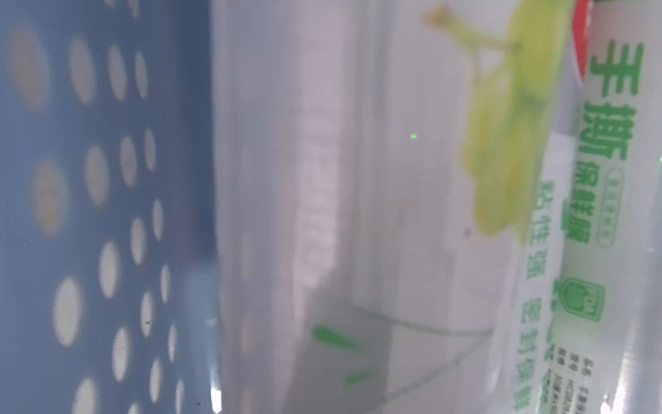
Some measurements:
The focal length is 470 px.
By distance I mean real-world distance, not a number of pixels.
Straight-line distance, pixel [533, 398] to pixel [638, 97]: 7.3 centimeters.
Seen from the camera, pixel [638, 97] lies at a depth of 9.8 centimeters.
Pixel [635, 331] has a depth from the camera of 11.1 centimeters.
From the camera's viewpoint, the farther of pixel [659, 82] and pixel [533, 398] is pixel [533, 398].
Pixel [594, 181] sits 10.4 centimeters from the camera.
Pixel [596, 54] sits 10.0 centimeters from the camera.
